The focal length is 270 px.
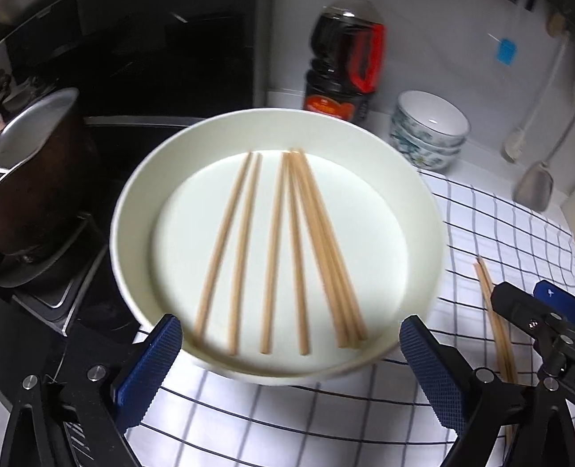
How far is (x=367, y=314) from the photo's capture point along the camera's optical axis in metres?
0.22

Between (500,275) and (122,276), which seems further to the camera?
(500,275)

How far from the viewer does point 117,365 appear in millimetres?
66

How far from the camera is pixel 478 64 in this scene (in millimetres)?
292

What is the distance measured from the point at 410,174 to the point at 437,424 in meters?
0.25

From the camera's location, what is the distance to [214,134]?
0.29 metres

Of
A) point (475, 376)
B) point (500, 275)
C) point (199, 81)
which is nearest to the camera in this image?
point (475, 376)

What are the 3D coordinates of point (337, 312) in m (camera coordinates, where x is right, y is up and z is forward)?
(0.041, -0.065, 0.218)

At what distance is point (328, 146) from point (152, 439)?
0.36m

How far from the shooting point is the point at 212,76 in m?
0.35

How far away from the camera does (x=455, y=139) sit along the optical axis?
30.2 centimetres

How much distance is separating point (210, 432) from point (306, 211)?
8.92 inches

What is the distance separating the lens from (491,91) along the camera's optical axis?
31.8cm

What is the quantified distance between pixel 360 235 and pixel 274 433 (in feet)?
0.67

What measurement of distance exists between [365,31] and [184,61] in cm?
25.8

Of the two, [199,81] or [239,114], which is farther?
[199,81]

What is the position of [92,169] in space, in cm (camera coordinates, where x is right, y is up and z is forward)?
(-21.3, 7.1, 23.7)

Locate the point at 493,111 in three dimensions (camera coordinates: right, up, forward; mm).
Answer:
(361, 220, 343)

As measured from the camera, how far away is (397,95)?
15.27 inches

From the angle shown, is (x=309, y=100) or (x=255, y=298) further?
(x=309, y=100)

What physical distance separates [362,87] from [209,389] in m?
0.37

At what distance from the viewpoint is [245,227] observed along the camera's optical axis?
10.41 inches

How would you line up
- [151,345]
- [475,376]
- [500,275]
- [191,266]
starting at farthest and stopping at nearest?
[500,275] > [191,266] > [151,345] > [475,376]
